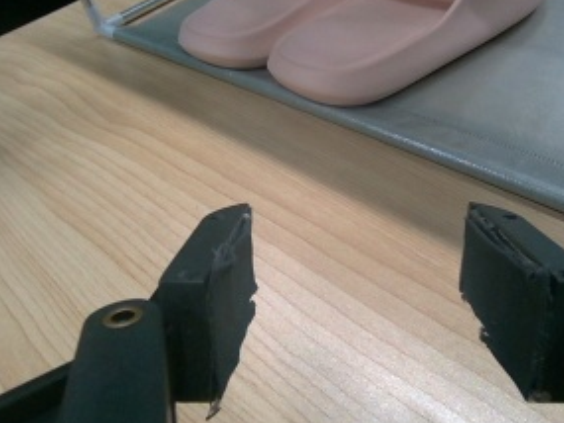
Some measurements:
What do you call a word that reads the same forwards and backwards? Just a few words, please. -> A palindrome
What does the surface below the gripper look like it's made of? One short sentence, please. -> It looks like wood or a wood-grain laminate.
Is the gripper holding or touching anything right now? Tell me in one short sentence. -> The gripper's jaws are open and nothing is held between them.
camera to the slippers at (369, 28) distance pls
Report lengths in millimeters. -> 270 millimeters.
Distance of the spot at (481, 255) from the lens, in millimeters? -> 89 millimeters.
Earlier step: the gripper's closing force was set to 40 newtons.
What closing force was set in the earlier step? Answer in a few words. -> 40 newtons
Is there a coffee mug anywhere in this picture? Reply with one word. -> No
